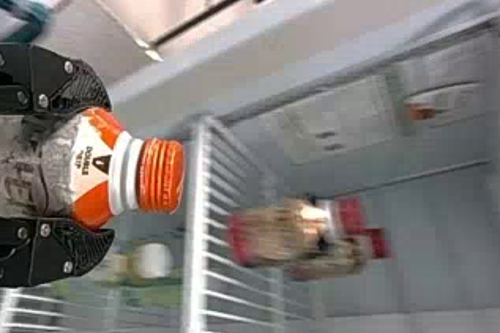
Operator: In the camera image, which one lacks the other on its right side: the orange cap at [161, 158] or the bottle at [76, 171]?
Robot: the orange cap
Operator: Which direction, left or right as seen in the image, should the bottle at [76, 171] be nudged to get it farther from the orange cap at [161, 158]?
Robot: left
